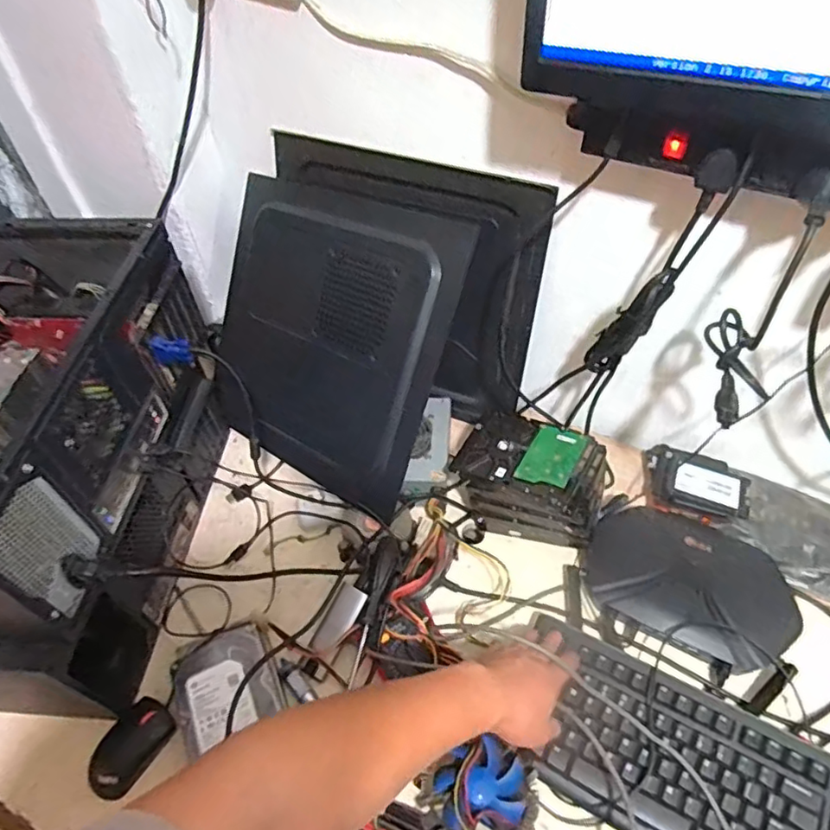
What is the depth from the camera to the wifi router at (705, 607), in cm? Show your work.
Edges: (596, 523), (789, 648)
Actual size across the view: about 27.5 cm
Size in pixels = sqrt((789 - 596)^2 + (648 - 523)^2) = 230 px
Focal length: about 590 px
Depth = focal length * actual size / size in pixels = 590 * 27.5 / 230 = 70.5 cm
